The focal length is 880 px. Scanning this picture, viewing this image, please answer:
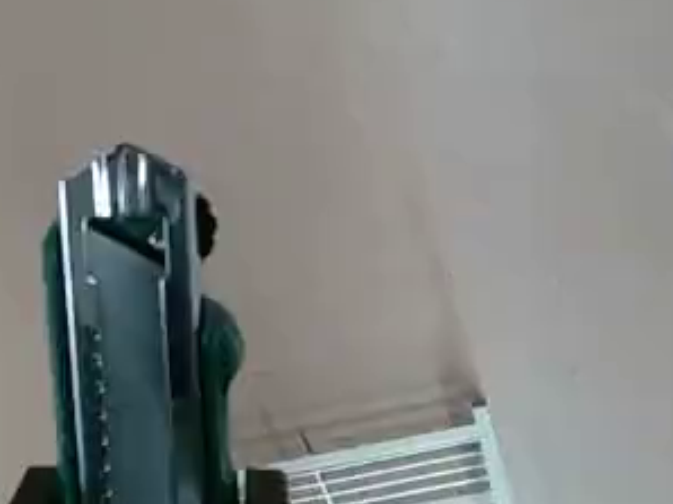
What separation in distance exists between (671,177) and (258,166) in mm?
268

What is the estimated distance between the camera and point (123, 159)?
136 mm

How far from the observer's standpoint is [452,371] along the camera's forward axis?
71.2 centimetres

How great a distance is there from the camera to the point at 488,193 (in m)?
0.598

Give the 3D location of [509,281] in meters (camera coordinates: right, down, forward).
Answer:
(0.121, 0.021, 0.652)

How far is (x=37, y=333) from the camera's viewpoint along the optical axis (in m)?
0.646

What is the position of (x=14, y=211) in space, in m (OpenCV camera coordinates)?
(-0.218, -0.027, 0.570)

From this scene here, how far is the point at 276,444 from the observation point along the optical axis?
755 mm

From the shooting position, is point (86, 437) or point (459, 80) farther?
point (459, 80)

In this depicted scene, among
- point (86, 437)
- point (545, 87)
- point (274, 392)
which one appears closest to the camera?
point (86, 437)

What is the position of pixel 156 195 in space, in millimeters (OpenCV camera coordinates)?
(-29, -9, 137)

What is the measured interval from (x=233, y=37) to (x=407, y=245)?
199 mm

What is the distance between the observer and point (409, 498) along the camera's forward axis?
0.815 m

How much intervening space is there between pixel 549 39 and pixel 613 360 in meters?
0.295

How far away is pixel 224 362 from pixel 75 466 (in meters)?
0.030

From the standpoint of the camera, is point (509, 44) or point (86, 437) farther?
point (509, 44)

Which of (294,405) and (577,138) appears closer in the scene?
(577,138)

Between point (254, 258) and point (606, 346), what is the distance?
0.285 m

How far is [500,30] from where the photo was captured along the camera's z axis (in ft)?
1.705

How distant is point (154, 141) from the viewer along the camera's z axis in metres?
0.545

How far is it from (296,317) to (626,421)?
0.303 meters

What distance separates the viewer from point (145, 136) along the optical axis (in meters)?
0.541

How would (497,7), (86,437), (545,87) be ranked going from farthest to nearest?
(545,87), (497,7), (86,437)
